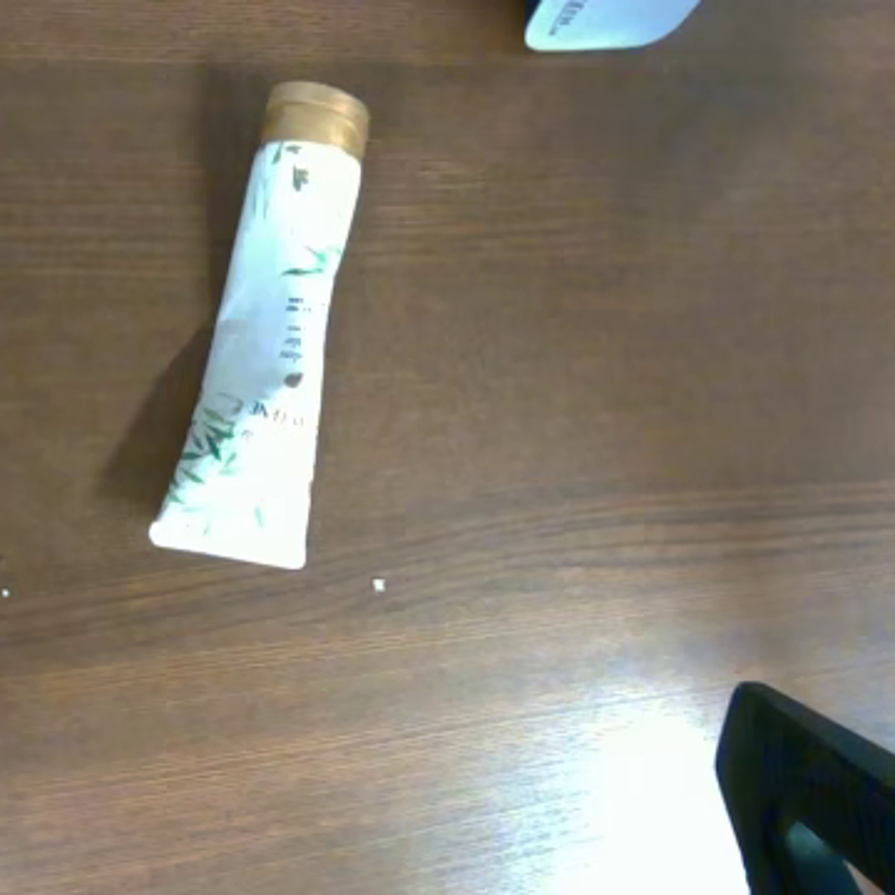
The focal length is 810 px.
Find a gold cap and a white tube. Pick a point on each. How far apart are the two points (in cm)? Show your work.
Gold cap: at (312, 113), depth ≈ 34.9 cm
White tube: at (234, 513), depth ≈ 35.4 cm
Offset in the image plane ≈ 17.7 cm
Depth offset = 35.4 − 34.9 = 0.5 cm
Distance = √(offset in the image plane² + depth offset²) = √(17.7² + 0.5²) = 17.7 cm
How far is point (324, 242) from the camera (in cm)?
35.0
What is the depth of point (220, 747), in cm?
37.6
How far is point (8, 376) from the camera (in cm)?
36.4
